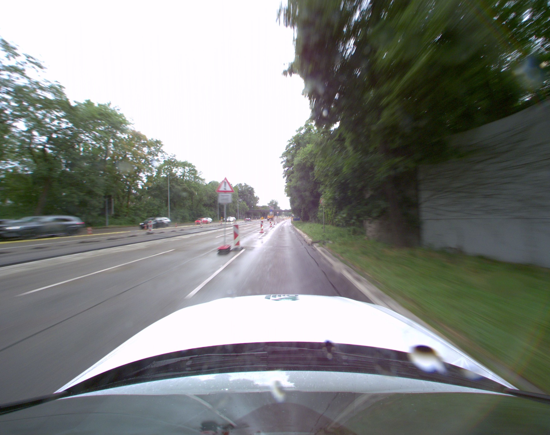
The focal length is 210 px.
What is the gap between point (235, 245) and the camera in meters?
10.0

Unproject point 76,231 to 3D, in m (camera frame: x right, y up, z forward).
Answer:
(-17.18, -1.30, 17.49)

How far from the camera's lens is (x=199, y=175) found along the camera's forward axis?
5853 cm

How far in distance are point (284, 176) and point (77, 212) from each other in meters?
33.9

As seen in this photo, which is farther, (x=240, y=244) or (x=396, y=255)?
(x=240, y=244)

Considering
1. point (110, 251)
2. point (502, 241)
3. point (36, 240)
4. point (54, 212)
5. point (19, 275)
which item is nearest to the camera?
point (19, 275)

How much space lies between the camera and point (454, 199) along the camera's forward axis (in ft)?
24.3

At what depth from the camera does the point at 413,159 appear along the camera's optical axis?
21.4 feet

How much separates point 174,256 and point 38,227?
48.2 ft

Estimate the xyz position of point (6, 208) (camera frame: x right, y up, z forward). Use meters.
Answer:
(-28.41, 0.85, 21.48)

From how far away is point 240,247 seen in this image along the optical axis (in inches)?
395

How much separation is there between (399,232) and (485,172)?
318 cm

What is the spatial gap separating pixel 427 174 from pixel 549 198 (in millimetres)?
3113

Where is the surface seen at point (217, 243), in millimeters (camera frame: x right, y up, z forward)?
(-3639, -1601, 12224)

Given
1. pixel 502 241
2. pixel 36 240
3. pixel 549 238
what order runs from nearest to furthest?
pixel 549 238, pixel 502 241, pixel 36 240

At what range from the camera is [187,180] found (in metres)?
52.6

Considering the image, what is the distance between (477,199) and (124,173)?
132ft

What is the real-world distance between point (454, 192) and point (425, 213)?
3.65ft

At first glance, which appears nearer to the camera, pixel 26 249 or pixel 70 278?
pixel 70 278

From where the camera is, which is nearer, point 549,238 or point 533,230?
point 549,238

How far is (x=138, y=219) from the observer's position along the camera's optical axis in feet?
116

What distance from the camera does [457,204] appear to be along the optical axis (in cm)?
736

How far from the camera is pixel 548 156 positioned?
5182 mm
